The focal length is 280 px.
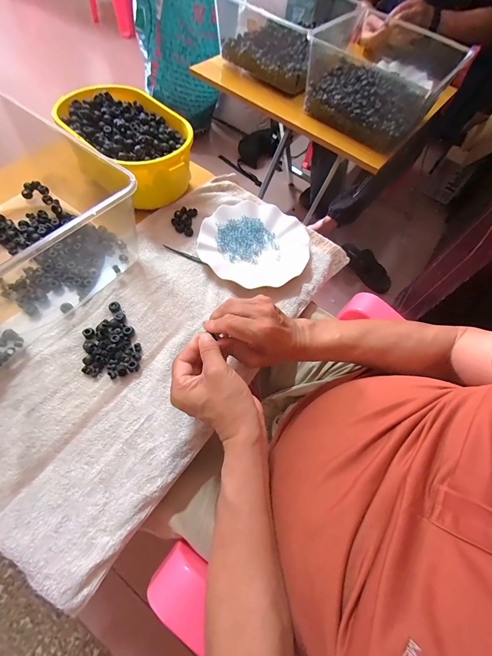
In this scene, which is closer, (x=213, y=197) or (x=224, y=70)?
(x=213, y=197)

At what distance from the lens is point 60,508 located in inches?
11.97

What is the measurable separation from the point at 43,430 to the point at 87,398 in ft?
0.183

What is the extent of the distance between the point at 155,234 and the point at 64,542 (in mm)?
427

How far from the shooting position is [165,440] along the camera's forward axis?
1.120 feet

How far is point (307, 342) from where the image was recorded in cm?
36.0

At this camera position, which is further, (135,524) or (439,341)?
(439,341)

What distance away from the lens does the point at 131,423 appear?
1.147 feet

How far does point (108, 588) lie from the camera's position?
2.123ft

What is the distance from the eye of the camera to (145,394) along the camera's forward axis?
1.201 feet

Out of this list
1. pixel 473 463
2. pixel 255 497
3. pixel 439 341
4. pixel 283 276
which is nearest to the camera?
pixel 473 463

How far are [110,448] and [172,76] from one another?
4.829ft

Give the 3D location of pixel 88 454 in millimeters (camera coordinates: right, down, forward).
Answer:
(-183, 147, 331)

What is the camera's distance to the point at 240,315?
1.062ft

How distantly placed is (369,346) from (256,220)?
29.5cm

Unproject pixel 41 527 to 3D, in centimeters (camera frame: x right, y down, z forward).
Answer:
(-21.2, 20.8, 29.6)

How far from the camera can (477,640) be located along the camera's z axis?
0.151m

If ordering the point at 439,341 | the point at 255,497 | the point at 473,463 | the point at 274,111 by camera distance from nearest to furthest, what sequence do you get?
the point at 473,463
the point at 255,497
the point at 439,341
the point at 274,111

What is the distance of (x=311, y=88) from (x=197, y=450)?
0.832m

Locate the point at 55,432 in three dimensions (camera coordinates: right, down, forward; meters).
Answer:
(-0.226, 0.124, 0.338)

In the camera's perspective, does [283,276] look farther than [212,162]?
No

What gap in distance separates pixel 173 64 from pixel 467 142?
1.332 meters

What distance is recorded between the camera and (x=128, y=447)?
0.337 m
